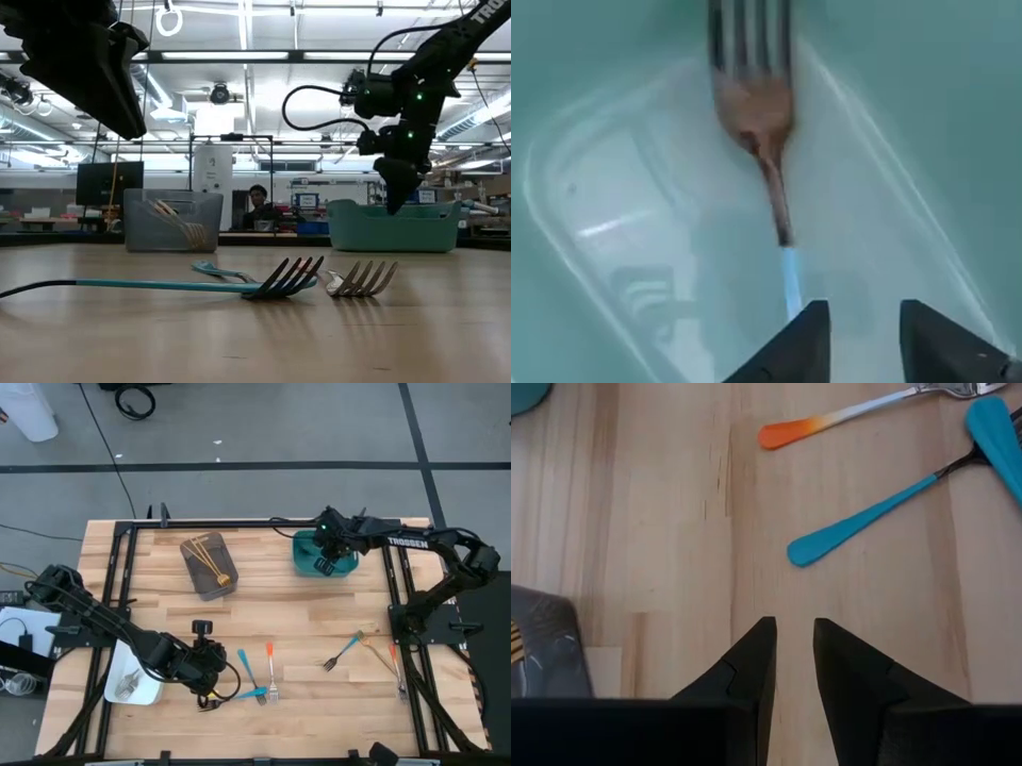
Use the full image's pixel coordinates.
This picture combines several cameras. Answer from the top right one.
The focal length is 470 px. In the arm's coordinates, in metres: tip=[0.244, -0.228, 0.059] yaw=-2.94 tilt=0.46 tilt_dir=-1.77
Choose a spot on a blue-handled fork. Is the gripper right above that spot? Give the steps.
Blue-handled fork: pixel (757, 118)
Going straight down, the gripper lands at: (823, 298)
Offset right in the picture ≈ -0.025 m
Offset up in the picture ≈ 0.060 m
Picture right, in the arm's axes = (cos(yaw), sin(yaw)) = (cos(-2.94), sin(-2.94)) = (-0.980, -0.200)
Picture up, in the arm's axes = (-sin(yaw), cos(yaw)) = (0.200, -0.980)
Move = offset right · picture right + offset up · picture up = -0.025 · (-0.980, -0.200) + 0.060 · (0.200, -0.980) = (0.037, -0.054) m
Target = tip + move = (0.244, -0.228) + (0.037, -0.054) = (0.281, -0.282) m
Distance to move = √(0.037² + (-0.054)²) = 0.065 m
Lined up (within 0.02 m)? 0.065 ≥ 0.02, so no
